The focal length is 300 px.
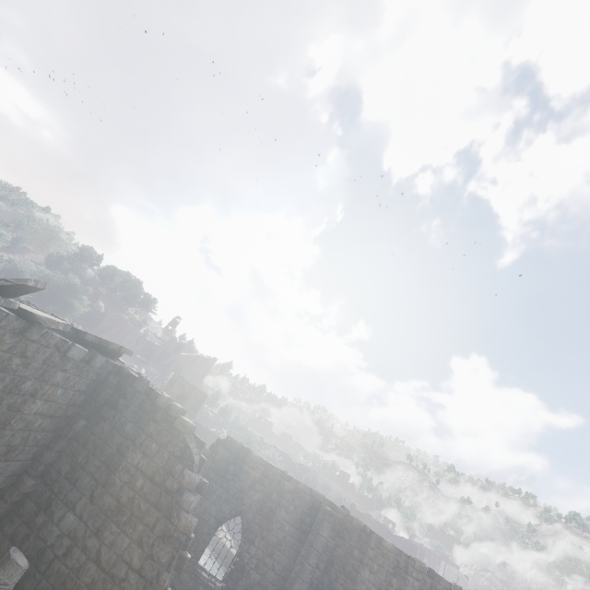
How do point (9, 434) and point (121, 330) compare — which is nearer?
point (9, 434)

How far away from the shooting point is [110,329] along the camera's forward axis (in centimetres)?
7300

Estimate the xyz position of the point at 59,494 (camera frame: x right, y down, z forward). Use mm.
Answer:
(-6805, 5767, 8523)

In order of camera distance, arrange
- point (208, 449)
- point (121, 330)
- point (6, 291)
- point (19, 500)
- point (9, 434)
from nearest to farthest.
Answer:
1. point (6, 291)
2. point (9, 434)
3. point (19, 500)
4. point (208, 449)
5. point (121, 330)

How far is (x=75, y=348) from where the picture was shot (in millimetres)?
8125

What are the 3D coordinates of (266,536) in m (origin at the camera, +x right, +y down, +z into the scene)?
(-1.50, 12.83, 15.70)

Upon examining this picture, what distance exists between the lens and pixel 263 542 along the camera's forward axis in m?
15.6

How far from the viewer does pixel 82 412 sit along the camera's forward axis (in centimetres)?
937

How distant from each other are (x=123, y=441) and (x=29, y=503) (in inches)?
106

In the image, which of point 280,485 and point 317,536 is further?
point 280,485

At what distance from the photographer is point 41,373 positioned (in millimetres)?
7641

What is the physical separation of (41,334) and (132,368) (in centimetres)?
432

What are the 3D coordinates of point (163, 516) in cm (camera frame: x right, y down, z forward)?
(-370, 624, 830)

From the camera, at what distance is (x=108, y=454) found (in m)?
9.09

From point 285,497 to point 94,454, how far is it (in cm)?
1135

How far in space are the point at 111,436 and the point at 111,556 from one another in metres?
3.04

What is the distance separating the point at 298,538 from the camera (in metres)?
15.7

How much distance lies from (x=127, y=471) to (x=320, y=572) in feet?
40.0

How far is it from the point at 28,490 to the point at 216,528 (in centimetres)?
1089

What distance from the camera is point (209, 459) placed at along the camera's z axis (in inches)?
686

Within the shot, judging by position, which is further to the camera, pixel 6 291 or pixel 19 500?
pixel 19 500

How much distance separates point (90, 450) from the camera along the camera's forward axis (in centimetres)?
914

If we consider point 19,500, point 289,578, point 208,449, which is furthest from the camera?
point 208,449
